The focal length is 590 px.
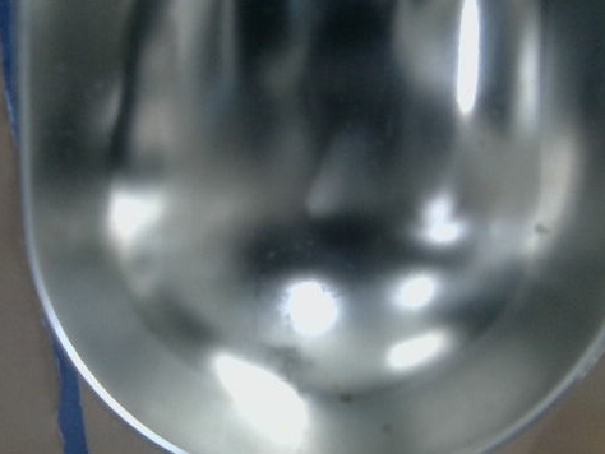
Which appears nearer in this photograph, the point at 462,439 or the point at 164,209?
the point at 462,439

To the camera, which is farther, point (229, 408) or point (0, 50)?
point (0, 50)

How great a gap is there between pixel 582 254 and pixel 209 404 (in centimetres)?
11.2

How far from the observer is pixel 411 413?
0.136 meters

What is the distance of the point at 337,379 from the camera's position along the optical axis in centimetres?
14.0

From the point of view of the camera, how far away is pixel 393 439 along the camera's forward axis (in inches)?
5.06

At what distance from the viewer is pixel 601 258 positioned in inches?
6.73

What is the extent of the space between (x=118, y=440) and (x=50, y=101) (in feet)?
0.484

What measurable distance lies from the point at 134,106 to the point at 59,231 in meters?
0.041

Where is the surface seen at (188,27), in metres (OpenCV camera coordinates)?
(-0.032, -0.055, 0.164)

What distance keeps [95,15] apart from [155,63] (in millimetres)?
19

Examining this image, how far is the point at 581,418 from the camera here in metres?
0.273

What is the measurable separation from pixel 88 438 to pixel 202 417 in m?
0.132

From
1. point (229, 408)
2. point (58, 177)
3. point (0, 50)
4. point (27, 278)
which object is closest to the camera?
point (229, 408)

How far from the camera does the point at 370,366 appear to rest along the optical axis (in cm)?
14.3

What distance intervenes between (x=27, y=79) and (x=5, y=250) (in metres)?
0.077

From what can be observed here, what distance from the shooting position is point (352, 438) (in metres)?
0.127

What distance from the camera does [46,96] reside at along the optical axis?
0.152 meters

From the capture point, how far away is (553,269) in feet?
0.548

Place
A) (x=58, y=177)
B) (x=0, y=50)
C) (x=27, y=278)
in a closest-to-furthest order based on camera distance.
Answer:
(x=58, y=177) < (x=0, y=50) < (x=27, y=278)

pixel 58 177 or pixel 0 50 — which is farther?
pixel 0 50

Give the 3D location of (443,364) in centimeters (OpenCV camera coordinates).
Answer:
(3.5, 3.4, 14.8)

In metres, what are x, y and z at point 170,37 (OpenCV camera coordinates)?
(-0.036, -0.052, 0.163)
